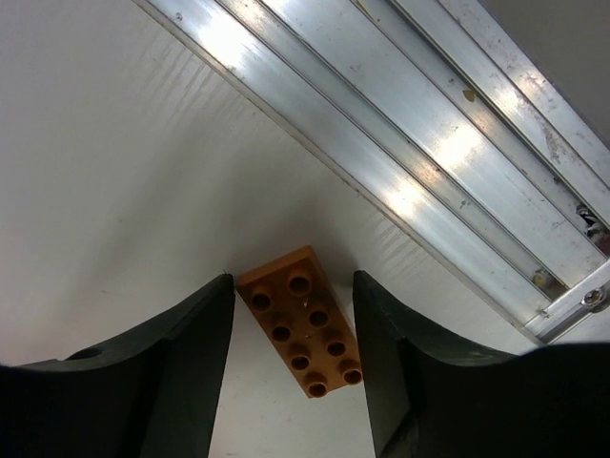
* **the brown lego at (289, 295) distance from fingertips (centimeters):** 0.7
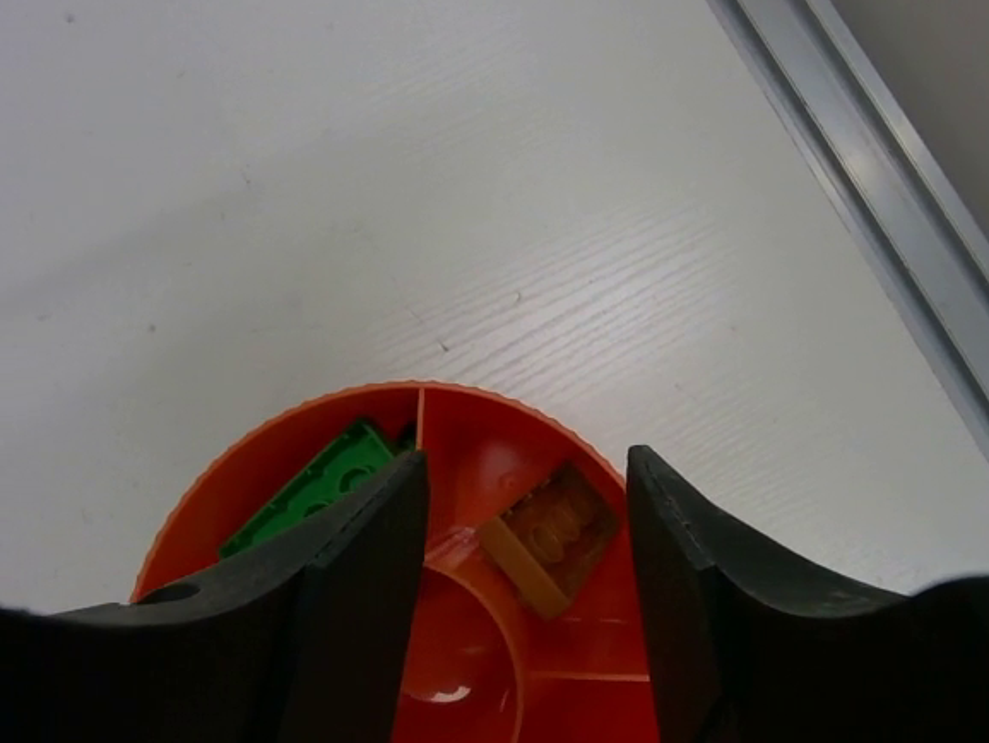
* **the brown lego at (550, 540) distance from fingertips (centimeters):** 4.8
